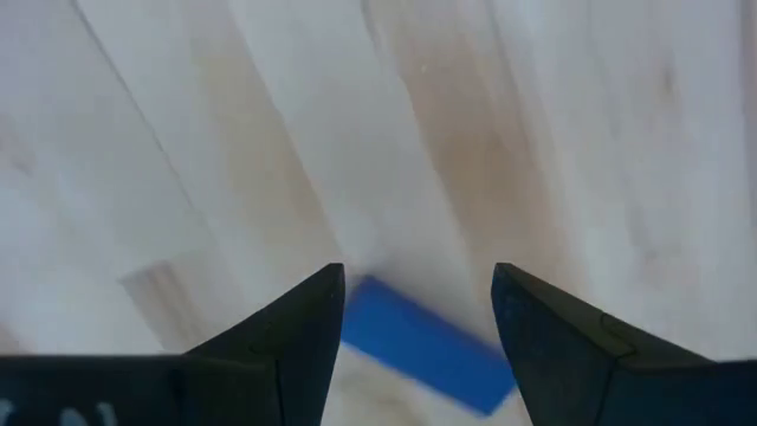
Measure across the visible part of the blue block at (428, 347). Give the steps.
True span ≈ 2.8 cm
Edge pixels: (412, 378), (443, 319)
Apparent span = √((443 - 412)² + (378 - 319)²) = 67 px
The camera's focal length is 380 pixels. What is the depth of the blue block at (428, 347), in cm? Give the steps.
Distance = focal length · true span / apparent span = 380 · 2.8 / 67 = 15.9 cm
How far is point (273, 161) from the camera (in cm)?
13.9
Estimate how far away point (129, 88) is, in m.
0.13
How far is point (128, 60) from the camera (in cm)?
12.7
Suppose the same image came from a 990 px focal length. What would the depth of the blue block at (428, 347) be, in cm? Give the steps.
Distance = focal length · true span / apparent span = 990 · 2.8 / 67 = 41.4 cm
